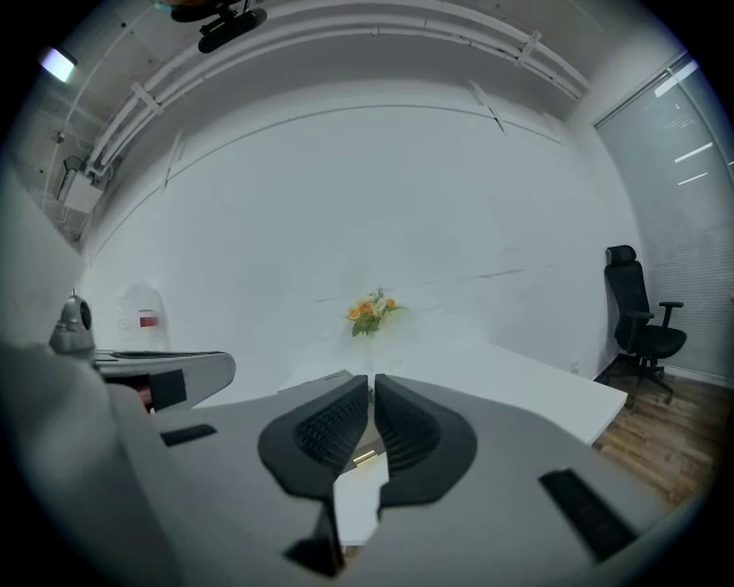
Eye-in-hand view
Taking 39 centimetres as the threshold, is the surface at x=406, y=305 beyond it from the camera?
yes
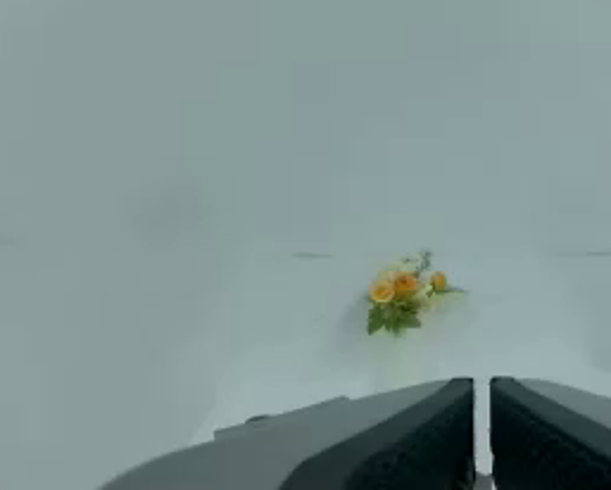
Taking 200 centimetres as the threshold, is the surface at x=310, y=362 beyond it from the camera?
no
